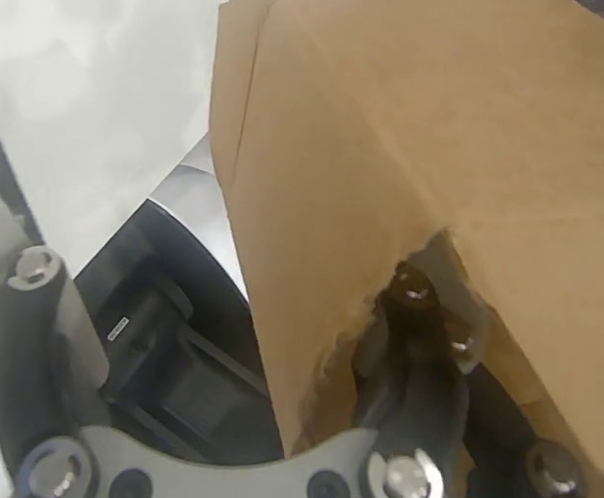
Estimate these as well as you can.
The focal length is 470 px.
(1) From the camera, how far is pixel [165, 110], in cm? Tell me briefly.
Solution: Somewhere near 26.5 centimetres.
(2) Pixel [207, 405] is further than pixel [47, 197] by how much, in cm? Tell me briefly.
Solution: Estimated 57.9 centimetres.
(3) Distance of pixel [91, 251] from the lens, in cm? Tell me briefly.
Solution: About 23.7 centimetres from the camera.
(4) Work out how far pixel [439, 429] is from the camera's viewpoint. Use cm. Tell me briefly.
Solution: Roughly 7.7 centimetres.
